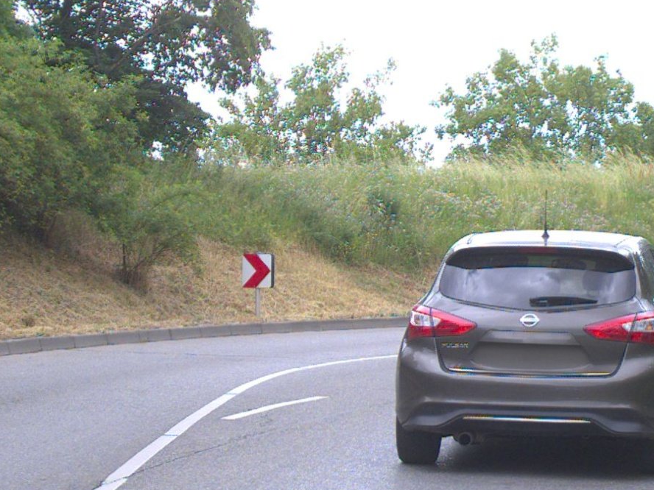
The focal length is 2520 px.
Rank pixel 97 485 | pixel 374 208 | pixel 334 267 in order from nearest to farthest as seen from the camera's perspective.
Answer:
pixel 97 485 → pixel 334 267 → pixel 374 208

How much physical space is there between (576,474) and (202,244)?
864 inches

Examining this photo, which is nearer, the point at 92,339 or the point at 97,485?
the point at 97,485

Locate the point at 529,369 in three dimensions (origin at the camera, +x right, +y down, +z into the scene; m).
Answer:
(1.20, 0.74, 15.00)

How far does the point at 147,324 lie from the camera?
31992 millimetres

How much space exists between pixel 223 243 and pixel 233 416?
21899 millimetres

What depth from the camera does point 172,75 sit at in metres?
45.1

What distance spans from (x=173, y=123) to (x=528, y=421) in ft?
103

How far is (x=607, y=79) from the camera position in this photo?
78424mm

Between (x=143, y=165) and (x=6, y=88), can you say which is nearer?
(x=6, y=88)

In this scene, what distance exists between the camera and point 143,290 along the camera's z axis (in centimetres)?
3656

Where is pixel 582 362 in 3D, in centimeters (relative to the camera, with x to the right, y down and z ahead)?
(152, 69, 1495)

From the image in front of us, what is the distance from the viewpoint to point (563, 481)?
50.2 ft

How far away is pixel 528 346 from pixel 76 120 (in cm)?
2148

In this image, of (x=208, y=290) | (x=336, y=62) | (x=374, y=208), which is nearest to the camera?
(x=208, y=290)

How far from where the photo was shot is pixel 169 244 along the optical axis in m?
37.3

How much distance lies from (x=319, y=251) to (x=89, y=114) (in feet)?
26.4

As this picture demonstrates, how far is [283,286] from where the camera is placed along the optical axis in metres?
37.5

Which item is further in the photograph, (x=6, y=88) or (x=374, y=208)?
(x=374, y=208)

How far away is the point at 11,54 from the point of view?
34894mm

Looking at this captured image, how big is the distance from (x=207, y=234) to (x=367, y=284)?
6894 millimetres

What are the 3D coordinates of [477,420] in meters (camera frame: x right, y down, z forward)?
(0.89, 1.03, 14.86)

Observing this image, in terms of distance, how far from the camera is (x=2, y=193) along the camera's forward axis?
109ft
